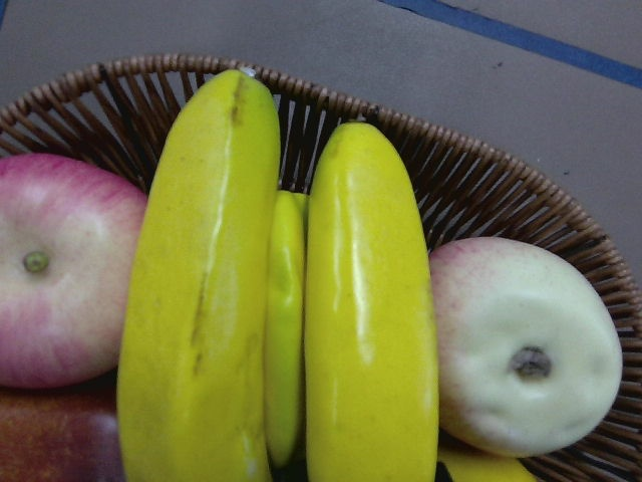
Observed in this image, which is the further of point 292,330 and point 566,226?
point 566,226

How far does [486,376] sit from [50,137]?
187 millimetres

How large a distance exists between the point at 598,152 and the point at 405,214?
15.9cm

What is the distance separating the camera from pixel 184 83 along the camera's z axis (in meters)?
0.183

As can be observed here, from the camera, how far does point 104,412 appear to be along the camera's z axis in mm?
151

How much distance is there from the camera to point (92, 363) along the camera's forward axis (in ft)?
0.484

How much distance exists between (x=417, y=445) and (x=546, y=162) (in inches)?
6.81

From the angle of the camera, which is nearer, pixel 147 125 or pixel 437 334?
pixel 437 334

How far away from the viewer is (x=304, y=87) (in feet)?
0.595

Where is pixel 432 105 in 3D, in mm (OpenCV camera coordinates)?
(55, -67, 232)

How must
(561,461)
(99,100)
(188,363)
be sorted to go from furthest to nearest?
(561,461), (99,100), (188,363)

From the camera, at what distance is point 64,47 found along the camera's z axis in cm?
22.3

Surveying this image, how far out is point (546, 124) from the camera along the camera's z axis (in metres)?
0.235

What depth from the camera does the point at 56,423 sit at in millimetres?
149

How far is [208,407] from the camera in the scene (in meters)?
0.116

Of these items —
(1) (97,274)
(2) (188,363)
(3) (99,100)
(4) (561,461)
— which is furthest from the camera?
(4) (561,461)

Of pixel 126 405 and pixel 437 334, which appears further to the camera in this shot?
pixel 437 334

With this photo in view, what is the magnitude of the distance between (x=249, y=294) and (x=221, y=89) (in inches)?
2.46

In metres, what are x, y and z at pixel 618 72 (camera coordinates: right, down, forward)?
(0.153, -0.086, 0.238)

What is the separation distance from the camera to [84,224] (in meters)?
0.146

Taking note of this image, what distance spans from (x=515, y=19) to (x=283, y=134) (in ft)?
0.459

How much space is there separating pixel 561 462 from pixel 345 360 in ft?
0.492

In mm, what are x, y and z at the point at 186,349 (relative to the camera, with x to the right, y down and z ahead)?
(-34, 28, 116)
